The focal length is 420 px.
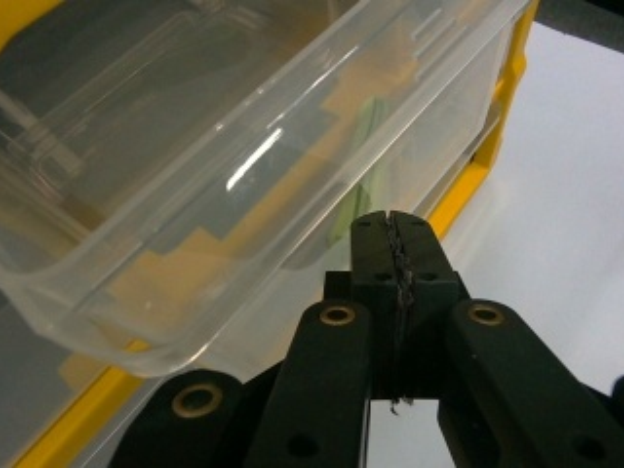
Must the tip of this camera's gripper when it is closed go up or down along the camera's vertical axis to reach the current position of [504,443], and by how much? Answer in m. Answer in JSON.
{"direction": "down", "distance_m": 0.020}

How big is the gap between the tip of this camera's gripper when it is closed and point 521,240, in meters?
0.282

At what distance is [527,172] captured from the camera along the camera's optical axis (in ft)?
1.227

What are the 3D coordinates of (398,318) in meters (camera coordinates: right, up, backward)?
(0.017, -0.017, -0.082)

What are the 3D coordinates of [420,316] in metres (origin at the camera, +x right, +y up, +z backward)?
(0.021, -0.016, -0.081)

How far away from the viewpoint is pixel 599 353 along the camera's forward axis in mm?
293

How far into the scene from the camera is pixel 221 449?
5.4 cm

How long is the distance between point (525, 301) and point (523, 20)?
20.2 centimetres

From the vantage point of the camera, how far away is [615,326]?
0.300m

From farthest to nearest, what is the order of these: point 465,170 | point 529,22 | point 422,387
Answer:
point 465,170 > point 529,22 > point 422,387

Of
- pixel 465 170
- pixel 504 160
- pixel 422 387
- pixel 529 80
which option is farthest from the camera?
pixel 529 80

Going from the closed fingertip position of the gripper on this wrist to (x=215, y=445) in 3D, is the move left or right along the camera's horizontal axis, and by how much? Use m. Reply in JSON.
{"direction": "left", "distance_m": 0.031}

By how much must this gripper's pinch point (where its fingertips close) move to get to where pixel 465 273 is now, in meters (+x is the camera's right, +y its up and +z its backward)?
(0.108, -0.026, -0.229)

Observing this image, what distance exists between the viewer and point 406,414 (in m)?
0.301

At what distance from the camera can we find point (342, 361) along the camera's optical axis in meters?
0.064

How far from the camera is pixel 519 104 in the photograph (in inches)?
16.22

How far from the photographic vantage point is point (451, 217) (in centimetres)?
34.2

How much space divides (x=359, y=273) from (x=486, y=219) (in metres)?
0.310

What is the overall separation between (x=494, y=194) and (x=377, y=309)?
33.0 cm

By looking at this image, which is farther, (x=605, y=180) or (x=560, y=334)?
(x=605, y=180)

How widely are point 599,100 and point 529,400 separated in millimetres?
456

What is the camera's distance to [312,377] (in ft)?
0.201

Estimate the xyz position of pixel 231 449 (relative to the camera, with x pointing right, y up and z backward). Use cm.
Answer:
(-1.1, -2.8, -5.7)

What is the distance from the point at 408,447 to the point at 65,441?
23.5cm

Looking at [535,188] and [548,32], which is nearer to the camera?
[535,188]

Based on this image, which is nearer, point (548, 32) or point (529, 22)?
point (529, 22)

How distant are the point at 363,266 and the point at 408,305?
0.045ft
